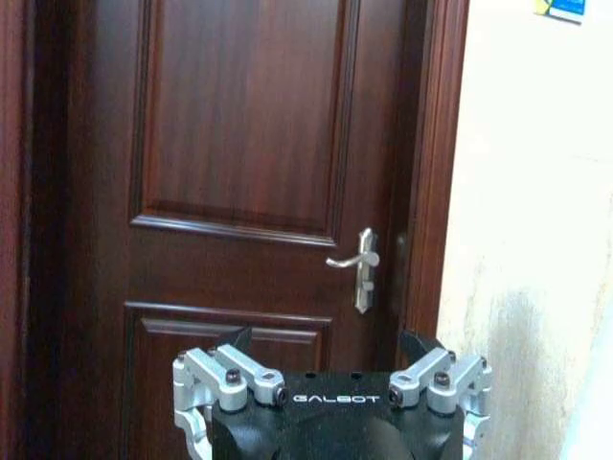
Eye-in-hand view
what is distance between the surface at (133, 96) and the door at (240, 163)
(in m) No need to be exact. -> The segment joining the surface at (133, 96) and the door at (240, 163) has a length of 0.26 m.
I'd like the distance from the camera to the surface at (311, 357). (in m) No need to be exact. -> The surface at (311, 357) is at a depth of 0.78 m.
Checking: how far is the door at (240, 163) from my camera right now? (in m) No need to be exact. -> Looking through the camera, the door at (240, 163) is about 0.73 m away.
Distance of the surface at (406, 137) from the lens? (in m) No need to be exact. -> Judging by eye, the surface at (406, 137) is 0.72 m from the camera.
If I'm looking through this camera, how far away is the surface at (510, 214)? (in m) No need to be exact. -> The estimated depth of the surface at (510, 214) from the camera is 0.72 m.
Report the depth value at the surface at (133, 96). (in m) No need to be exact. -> The distance between the lens and the surface at (133, 96) is 0.70 m.
